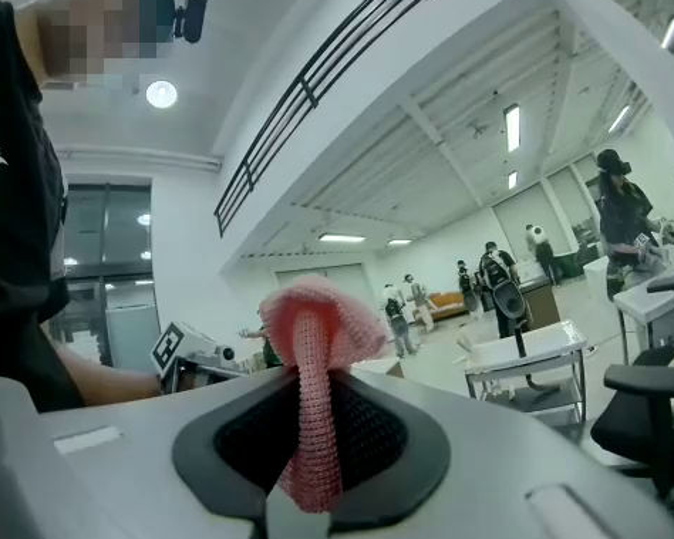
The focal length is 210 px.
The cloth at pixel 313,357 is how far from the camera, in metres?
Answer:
approx. 0.09 m
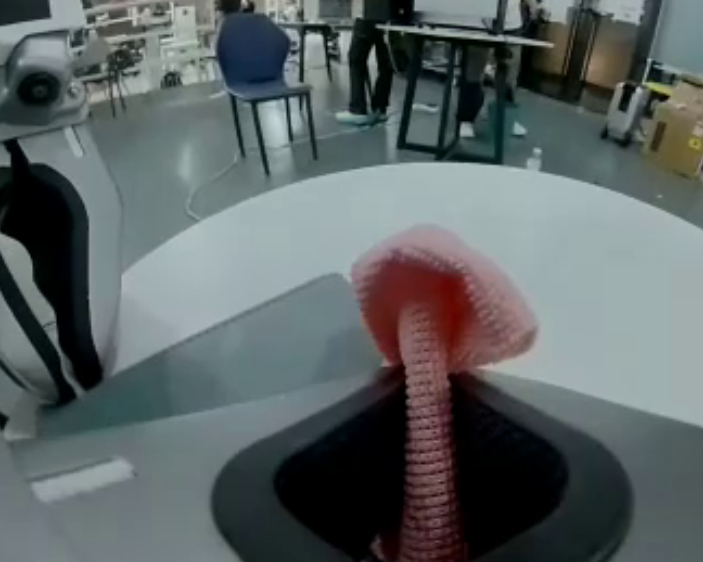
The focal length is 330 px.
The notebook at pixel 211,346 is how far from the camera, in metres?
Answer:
approx. 0.15 m
